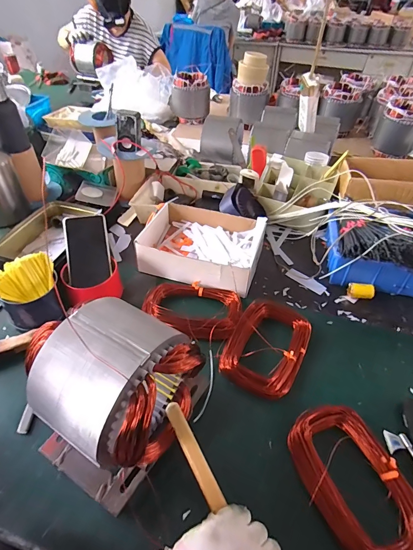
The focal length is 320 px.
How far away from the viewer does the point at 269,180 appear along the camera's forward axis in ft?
2.897

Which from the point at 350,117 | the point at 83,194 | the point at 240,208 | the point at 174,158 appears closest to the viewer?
the point at 240,208

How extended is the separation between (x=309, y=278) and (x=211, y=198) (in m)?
0.363

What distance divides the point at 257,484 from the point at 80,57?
80.23 inches

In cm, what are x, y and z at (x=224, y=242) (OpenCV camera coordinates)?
(4.2, -7.6, 73.4)

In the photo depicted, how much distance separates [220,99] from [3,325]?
1500 millimetres

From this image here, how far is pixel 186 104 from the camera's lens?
4.484 feet

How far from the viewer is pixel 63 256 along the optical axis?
62.9cm

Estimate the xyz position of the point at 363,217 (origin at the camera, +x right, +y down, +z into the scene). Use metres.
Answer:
(0.336, -0.123, 0.686)

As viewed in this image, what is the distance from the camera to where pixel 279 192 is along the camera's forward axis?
82.6 cm

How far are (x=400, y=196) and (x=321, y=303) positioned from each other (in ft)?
1.134

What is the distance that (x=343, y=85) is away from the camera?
131.5cm

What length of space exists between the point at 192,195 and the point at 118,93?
766 mm

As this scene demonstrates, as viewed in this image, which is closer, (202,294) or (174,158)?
(202,294)

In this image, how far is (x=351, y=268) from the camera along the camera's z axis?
663mm

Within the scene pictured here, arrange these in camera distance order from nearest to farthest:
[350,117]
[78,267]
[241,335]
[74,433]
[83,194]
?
1. [74,433]
2. [241,335]
3. [78,267]
4. [83,194]
5. [350,117]

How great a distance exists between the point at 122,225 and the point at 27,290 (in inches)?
13.28

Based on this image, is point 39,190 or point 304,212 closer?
point 304,212

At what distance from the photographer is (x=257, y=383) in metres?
0.500

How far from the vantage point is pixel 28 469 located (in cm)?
41.6

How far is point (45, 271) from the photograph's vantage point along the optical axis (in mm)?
583

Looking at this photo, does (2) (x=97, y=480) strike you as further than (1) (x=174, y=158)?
No

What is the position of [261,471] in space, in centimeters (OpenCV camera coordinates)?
(7.5, 26.6, 43.3)
